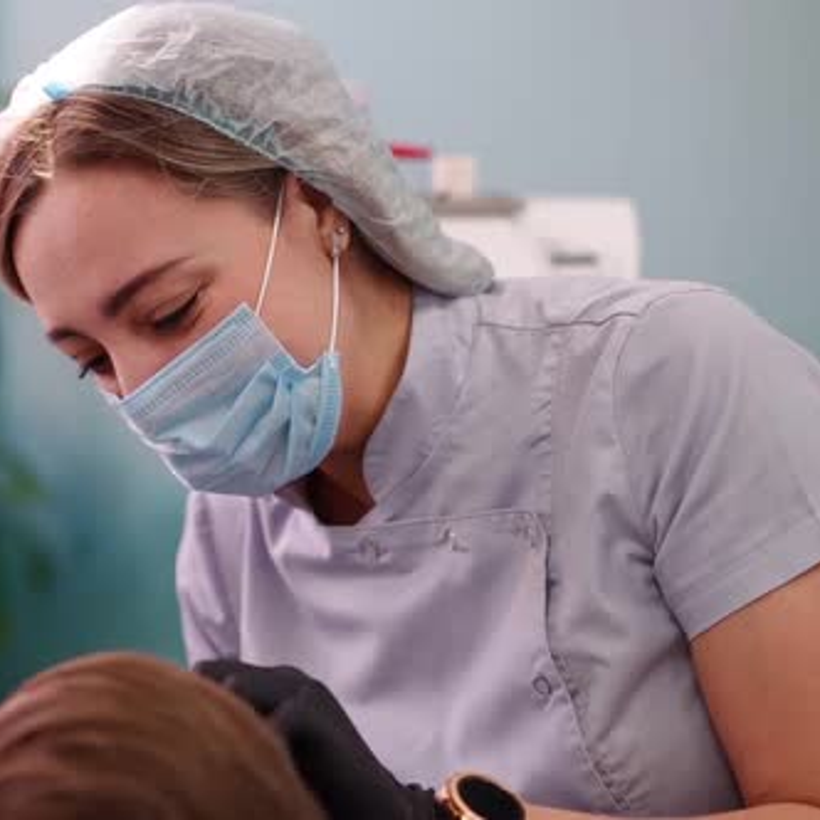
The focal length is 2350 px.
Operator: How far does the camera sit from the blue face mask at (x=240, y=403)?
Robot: 123.6 centimeters
